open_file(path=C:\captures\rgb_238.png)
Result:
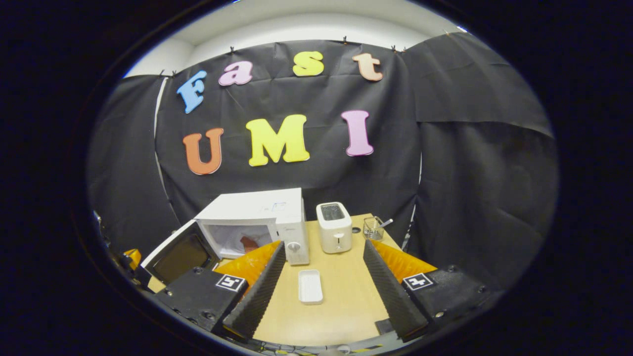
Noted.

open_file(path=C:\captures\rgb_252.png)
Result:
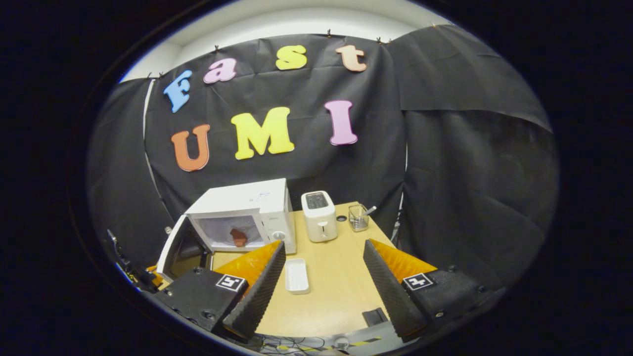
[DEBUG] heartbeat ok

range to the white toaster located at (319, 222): 60.5 cm
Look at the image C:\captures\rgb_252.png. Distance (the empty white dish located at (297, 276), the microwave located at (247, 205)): 33.3 cm
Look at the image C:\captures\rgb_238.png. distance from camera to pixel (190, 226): 39.8 cm
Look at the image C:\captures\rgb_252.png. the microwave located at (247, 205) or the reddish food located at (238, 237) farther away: the reddish food
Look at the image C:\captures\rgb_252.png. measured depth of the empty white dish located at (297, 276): 45.4 cm
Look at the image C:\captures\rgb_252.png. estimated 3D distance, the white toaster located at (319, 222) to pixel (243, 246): 35.4 cm
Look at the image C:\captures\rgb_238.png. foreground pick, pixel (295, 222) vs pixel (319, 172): pixel (295, 222)
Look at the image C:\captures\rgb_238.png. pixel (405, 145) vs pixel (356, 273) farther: pixel (405, 145)
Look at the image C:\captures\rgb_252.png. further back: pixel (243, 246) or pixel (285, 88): pixel (285, 88)
